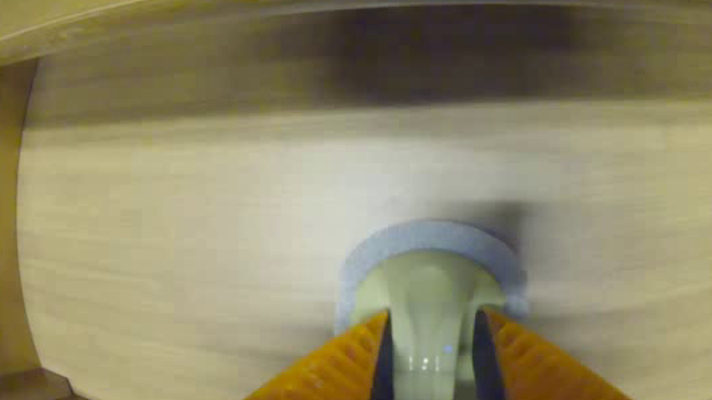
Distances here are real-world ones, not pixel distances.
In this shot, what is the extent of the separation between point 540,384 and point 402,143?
0.130m

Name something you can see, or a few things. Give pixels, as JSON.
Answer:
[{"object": "pale knob", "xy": [428, 316]}]

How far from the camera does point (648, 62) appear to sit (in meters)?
0.170

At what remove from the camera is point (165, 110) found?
0.683 feet

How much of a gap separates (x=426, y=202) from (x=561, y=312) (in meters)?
0.082

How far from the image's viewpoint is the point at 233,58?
0.206m

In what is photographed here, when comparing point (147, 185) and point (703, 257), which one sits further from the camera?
point (147, 185)

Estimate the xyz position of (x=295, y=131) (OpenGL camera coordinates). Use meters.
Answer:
(-0.029, 0.035, -0.196)

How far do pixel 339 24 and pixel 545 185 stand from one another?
0.134 metres

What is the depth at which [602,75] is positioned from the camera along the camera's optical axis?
17.4 centimetres

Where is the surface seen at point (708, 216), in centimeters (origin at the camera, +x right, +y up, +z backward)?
(16.3, -1.5, -15.3)

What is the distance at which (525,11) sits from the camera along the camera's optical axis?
185 millimetres

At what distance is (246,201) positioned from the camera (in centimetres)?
19.5

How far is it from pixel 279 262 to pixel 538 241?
0.114 metres

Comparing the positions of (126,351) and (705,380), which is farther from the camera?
(126,351)

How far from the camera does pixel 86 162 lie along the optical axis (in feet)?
0.698

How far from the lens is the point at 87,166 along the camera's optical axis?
0.212 meters
